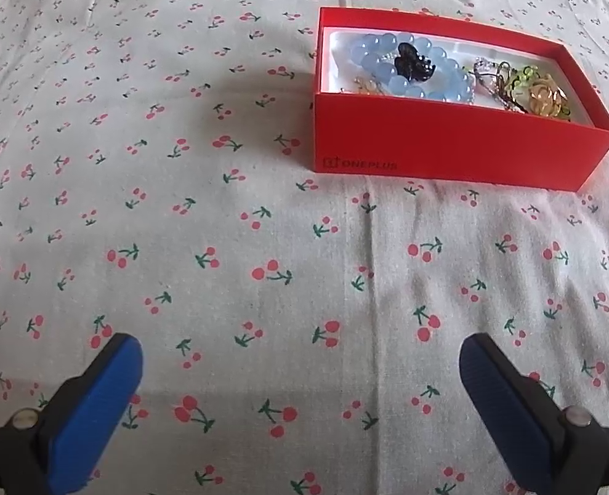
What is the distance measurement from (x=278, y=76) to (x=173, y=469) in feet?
0.789

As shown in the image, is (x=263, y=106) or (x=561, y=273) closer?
(x=561, y=273)

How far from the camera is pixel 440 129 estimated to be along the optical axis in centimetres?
17.2

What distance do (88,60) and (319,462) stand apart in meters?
0.361

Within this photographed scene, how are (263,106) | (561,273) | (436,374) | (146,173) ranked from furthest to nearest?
(263,106) → (146,173) → (561,273) → (436,374)

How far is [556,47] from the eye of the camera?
0.638 ft

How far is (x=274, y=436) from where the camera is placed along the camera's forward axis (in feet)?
0.457

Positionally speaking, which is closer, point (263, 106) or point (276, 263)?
point (276, 263)

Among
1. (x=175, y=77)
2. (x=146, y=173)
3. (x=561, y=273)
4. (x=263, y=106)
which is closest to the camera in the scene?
(x=561, y=273)

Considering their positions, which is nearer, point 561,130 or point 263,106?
point 561,130

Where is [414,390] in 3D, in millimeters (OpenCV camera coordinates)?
(46, 61, 148)

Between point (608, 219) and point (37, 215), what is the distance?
0.367 m

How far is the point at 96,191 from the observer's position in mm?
203

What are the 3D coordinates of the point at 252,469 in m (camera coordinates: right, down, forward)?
(-0.021, 0.090, 0.133)

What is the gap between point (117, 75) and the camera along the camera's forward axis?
26.3cm

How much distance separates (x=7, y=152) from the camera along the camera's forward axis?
0.761 feet

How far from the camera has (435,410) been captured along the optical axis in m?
0.142

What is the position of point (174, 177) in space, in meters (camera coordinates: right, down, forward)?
(-0.073, -0.039, 0.203)

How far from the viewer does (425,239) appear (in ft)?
0.615

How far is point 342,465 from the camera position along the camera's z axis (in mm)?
132

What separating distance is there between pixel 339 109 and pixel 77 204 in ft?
0.533

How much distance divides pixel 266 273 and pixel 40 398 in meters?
0.138

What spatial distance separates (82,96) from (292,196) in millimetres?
206
